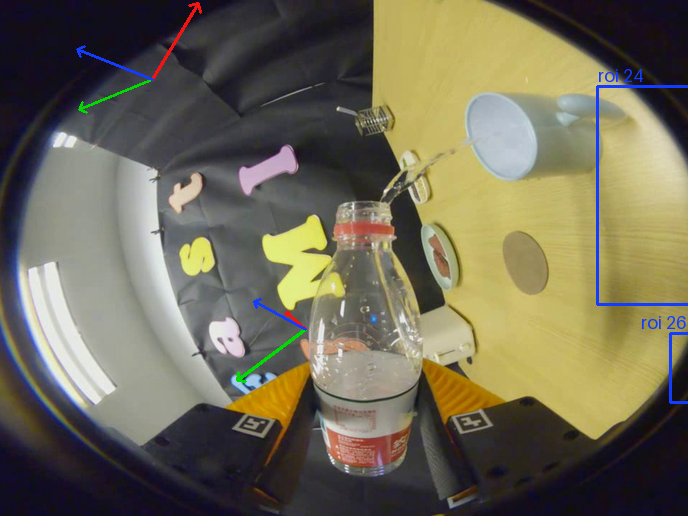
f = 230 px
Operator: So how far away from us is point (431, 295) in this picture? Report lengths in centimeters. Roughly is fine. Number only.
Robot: 80
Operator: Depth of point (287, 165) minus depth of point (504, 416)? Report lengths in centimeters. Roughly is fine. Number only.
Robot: 85
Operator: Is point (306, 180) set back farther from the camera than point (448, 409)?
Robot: yep
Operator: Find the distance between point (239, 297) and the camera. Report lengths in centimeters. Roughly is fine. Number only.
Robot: 101
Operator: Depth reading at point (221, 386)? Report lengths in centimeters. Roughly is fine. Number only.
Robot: 110
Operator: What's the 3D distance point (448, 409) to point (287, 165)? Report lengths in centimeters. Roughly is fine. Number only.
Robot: 102
